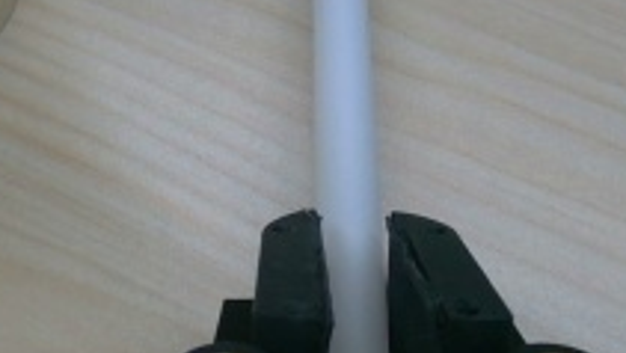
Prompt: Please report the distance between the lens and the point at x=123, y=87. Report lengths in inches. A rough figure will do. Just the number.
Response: 6

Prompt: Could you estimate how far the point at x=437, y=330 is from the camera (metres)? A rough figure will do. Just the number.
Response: 0.07

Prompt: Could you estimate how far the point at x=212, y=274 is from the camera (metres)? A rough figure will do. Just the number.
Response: 0.14

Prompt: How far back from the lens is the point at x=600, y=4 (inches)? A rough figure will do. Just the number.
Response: 7

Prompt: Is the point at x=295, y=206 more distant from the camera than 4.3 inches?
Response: Yes

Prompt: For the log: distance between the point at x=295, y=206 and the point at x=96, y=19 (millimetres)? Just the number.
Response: 77

